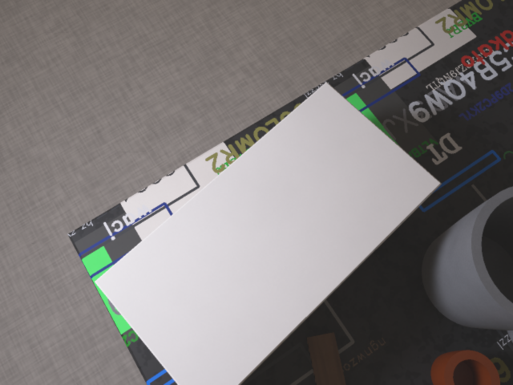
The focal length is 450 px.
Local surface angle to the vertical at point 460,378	90°
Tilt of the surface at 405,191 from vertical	90°
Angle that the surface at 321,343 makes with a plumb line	90°
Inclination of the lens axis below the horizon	72°
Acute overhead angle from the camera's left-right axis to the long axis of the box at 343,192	43°
